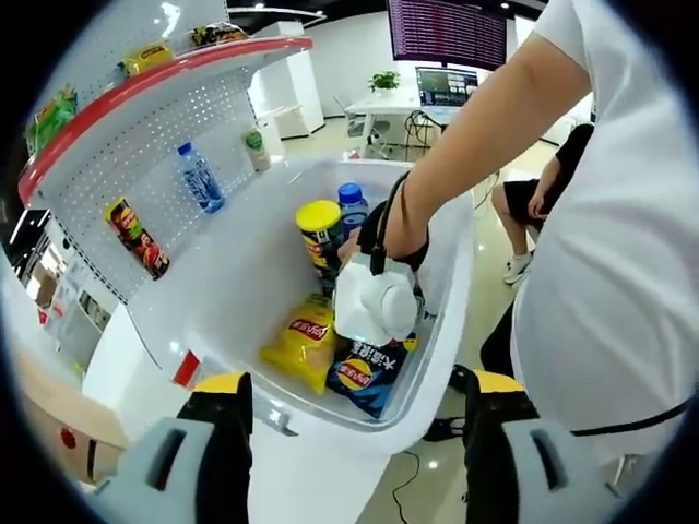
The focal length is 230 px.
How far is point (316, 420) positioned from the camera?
0.143 m

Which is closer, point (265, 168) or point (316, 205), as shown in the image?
point (316, 205)

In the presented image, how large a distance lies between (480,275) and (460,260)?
131.9cm

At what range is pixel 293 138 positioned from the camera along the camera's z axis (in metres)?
3.929

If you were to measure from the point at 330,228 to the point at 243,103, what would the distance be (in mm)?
631

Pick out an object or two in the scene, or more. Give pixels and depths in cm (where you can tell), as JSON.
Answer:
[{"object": "white shopping basket", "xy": [235, 278], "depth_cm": 30.0}, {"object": "red snack bag", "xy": [135, 237]}, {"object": "blue cap", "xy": [350, 190], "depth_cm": 37.8}, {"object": "small cup-like pack", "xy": [257, 151], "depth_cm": 58.9}, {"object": "yellow-lidded chip can", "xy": [320, 231], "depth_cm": 33.4}, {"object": "yellow chip bag", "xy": [300, 344], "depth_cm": 34.1}]

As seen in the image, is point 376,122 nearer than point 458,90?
No

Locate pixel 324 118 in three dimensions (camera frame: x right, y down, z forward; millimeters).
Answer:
(-739, -3321, 4418)

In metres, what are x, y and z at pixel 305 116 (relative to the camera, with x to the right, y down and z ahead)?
(-0.967, -2.755, 3.540)

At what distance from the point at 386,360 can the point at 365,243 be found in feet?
0.662

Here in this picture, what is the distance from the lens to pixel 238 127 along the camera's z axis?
57.9 cm

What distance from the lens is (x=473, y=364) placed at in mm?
1001

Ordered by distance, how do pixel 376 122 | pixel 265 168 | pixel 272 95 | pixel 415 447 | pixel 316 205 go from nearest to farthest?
1. pixel 316 205
2. pixel 265 168
3. pixel 415 447
4. pixel 376 122
5. pixel 272 95

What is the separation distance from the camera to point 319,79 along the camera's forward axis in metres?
3.611

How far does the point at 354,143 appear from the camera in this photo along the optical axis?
3.140 m

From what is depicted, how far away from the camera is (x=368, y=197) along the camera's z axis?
44.9cm

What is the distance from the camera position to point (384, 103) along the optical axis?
196.0cm

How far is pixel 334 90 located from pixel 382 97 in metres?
2.409
